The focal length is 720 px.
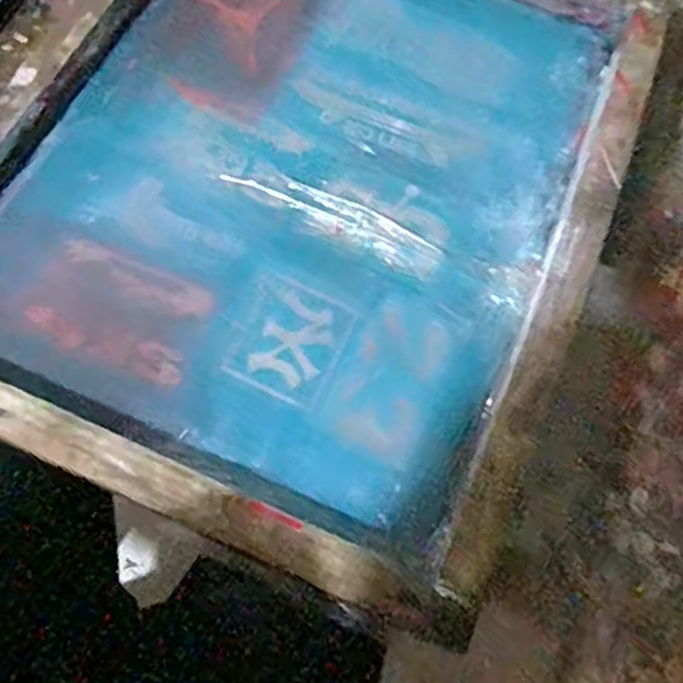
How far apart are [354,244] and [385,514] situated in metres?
0.195

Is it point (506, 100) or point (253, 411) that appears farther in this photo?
point (506, 100)

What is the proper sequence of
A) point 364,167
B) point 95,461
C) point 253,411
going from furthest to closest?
point 364,167 > point 253,411 > point 95,461

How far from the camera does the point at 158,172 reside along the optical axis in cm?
54.0

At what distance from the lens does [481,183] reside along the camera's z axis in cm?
58.2

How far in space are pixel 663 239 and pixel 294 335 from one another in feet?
0.978

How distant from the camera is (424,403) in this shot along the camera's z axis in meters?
0.516

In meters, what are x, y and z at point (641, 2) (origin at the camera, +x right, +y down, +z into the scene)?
(0.263, -0.298, 0.611)

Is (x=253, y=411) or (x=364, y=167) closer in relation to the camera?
(x=253, y=411)

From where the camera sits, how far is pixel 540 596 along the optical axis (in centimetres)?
49.7

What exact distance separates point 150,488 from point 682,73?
0.573 metres

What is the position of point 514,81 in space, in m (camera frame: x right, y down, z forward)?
(0.151, -0.229, 0.614)

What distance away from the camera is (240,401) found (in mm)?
507

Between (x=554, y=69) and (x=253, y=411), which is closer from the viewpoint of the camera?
(x=253, y=411)

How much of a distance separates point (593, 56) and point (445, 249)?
0.244 meters

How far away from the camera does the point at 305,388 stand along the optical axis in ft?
1.689

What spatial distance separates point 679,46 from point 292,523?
0.551 meters

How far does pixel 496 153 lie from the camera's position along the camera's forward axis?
0.592 meters

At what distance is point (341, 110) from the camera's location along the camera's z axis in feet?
1.909

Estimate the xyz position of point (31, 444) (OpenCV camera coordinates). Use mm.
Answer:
(-192, 61, 452)

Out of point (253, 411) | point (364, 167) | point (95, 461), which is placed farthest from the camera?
point (364, 167)

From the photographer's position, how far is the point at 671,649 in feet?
1.586

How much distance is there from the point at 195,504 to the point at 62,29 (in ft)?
1.278
